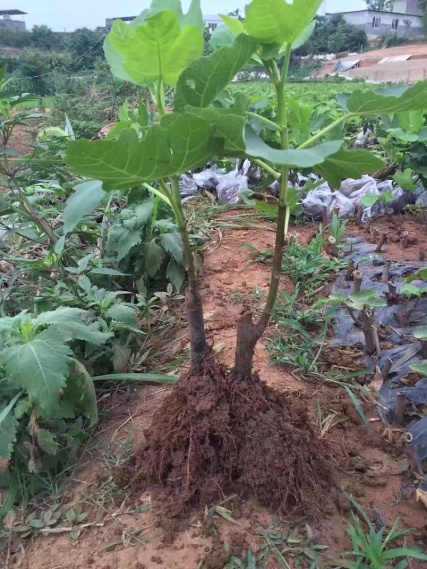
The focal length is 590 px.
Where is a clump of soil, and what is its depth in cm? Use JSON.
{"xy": [235, 445], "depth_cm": 81.4}
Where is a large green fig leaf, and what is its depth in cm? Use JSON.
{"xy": [147, 152], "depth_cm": 63.1}
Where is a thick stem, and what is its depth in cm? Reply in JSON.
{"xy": [282, 224], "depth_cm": 74.0}
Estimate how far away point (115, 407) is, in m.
0.997
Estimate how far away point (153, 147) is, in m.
0.631
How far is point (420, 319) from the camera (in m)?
1.099
